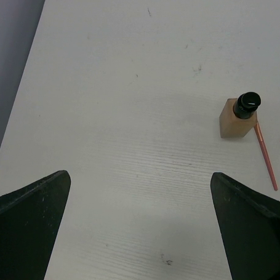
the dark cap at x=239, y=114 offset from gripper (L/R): right 10 cm
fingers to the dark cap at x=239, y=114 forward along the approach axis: 11 cm
